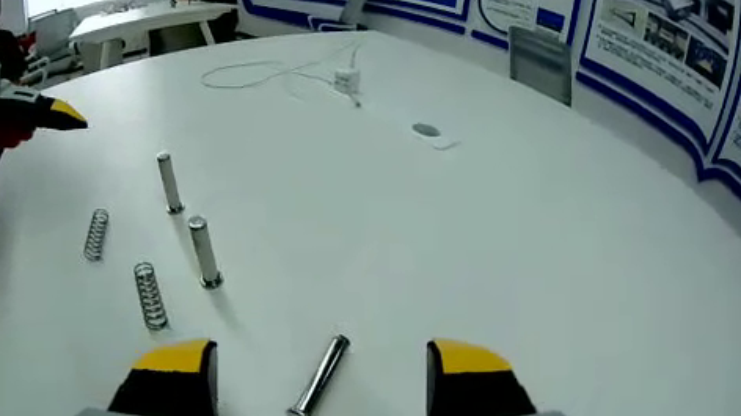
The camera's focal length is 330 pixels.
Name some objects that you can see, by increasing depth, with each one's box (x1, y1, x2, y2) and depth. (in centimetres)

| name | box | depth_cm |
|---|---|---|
| metal spring | [133, 262, 168, 330] | 19.0 |
| metal pin | [188, 215, 223, 289] | 21.6 |
| metal spring | [83, 209, 108, 261] | 22.6 |
| metal pin | [157, 152, 184, 215] | 27.6 |
| white power adapter | [333, 68, 360, 96] | 52.0 |
| gray mesh chair | [509, 27, 571, 107] | 114.7 |
| white table | [69, 0, 235, 69] | 153.3 |

